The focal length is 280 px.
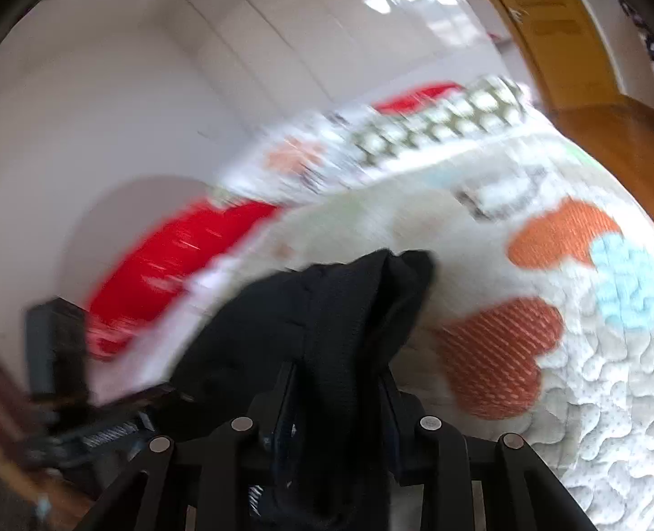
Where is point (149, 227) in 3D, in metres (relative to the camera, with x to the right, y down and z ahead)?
(-1.131, -0.279, 1.527)

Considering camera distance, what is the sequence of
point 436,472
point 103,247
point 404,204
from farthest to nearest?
1. point 103,247
2. point 404,204
3. point 436,472

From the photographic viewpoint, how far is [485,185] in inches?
11.92

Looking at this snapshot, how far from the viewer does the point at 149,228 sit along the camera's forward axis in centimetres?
152.5

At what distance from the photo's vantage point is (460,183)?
34.4 centimetres

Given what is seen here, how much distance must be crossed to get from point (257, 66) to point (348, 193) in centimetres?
206.5

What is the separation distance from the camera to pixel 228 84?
199.7 cm

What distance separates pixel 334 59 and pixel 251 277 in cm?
190.9

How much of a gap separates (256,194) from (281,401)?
2.338ft

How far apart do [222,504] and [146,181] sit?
6.621ft

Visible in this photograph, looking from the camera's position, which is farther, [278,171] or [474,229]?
[278,171]

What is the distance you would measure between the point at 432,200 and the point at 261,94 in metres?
2.26

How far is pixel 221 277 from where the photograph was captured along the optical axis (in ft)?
2.17

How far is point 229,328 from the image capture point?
194mm

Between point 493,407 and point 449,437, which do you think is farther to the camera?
point 493,407

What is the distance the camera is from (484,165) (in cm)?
34.9

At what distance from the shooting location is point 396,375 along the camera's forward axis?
0.18 meters

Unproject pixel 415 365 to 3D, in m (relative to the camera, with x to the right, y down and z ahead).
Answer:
(0.063, 0.070, 0.183)

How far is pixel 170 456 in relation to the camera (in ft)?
0.18

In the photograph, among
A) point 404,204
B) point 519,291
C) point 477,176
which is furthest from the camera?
point 404,204

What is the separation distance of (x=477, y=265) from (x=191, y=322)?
563 mm

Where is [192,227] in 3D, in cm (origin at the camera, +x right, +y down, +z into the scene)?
(-40.5, -12.3, 77.2)

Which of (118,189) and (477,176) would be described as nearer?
(477,176)
